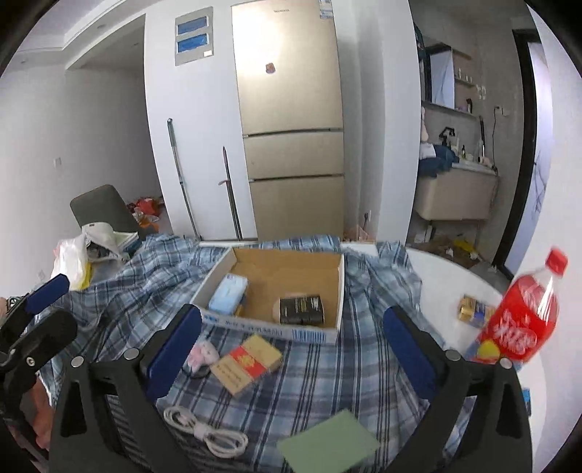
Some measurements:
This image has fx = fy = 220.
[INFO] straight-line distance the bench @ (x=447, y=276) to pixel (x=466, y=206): 1.31m
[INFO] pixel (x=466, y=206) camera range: 1.25m
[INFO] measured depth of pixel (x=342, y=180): 1.17m
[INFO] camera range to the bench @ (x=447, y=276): 0.41m
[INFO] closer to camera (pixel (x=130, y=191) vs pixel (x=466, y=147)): Pixel (x=466, y=147)
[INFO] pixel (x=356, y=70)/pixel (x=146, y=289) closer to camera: Pixel (x=146, y=289)
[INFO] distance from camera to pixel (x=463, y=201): 1.23m
